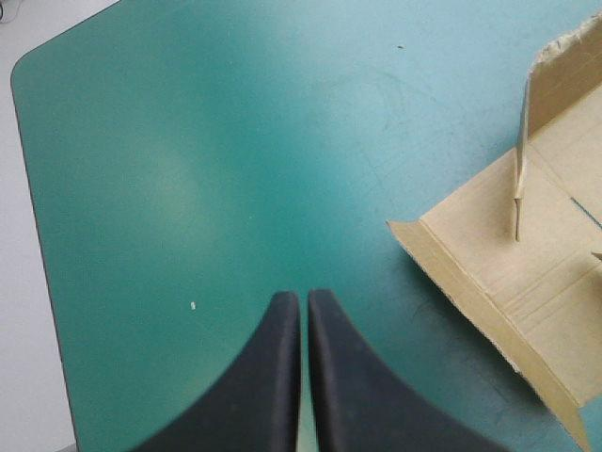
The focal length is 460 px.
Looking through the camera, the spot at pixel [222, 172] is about 46 centimetres away.
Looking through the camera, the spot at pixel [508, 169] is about 39 centimetres away.
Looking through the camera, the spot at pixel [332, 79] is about 46 centimetres away.
